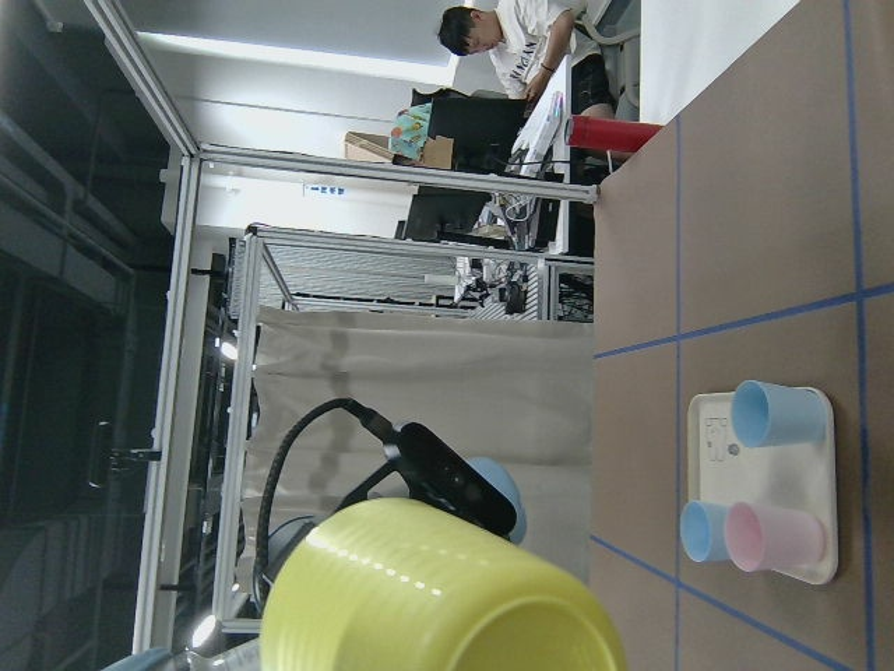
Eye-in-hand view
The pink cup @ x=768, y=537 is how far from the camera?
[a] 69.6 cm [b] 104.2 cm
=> a
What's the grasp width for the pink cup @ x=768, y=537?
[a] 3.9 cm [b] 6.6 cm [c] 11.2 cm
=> b
